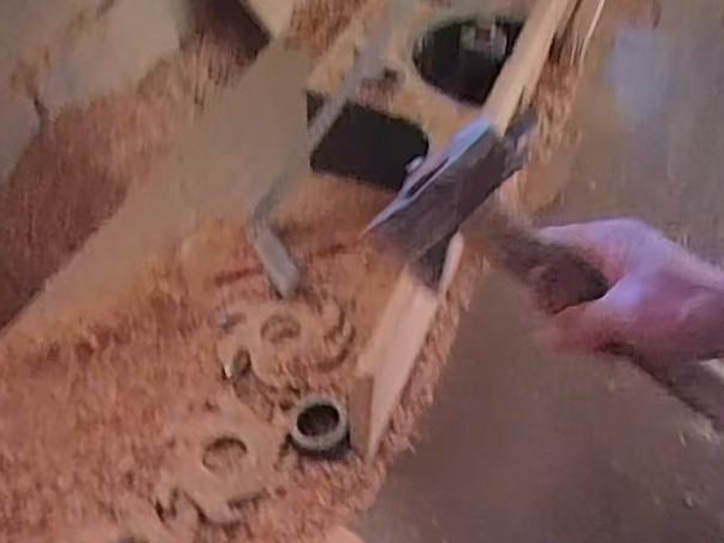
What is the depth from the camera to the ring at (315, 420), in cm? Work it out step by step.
Opposite edges: (289, 423), (348, 423)
Actual size across the line of sight ≈ 4.7 cm
Size in the image = 348 - 289 = 59 px
Focal length ≈ 790 px
Distance from the camera = focal length * actual size / size in the image = 790 * 4.7 / 59 = 62.9 cm
